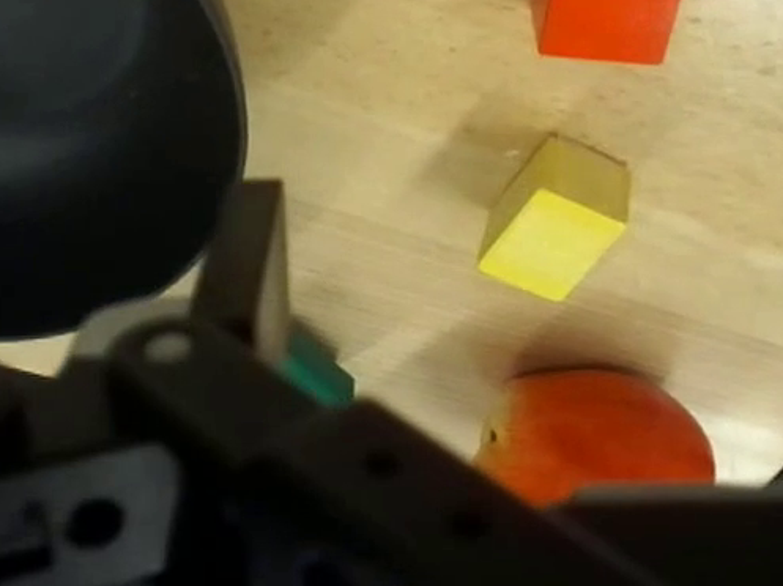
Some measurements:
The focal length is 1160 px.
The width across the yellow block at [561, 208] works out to 3.7 centimeters.
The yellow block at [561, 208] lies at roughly 36.5 centimeters from the camera.
